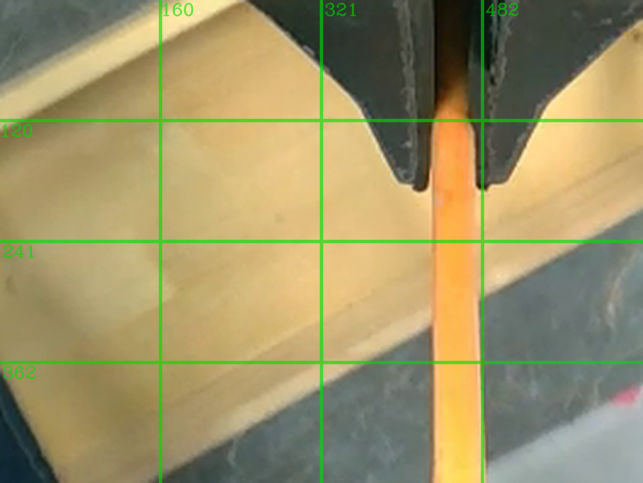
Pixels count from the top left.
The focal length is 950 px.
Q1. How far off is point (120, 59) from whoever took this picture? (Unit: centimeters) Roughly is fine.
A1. about 51 cm

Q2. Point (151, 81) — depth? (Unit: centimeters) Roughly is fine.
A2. about 56 cm

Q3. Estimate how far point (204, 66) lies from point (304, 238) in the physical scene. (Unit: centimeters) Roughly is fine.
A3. about 12 cm

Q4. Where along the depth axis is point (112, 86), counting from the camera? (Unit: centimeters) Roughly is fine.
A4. about 55 cm

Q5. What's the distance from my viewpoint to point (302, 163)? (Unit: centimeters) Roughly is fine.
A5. about 58 cm

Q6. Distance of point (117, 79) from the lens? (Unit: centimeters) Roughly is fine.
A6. about 55 cm

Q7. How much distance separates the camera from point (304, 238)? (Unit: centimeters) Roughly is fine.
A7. about 60 cm

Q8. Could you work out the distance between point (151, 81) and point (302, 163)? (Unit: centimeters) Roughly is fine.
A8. about 10 cm

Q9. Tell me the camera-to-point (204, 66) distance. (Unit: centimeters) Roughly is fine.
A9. about 56 cm

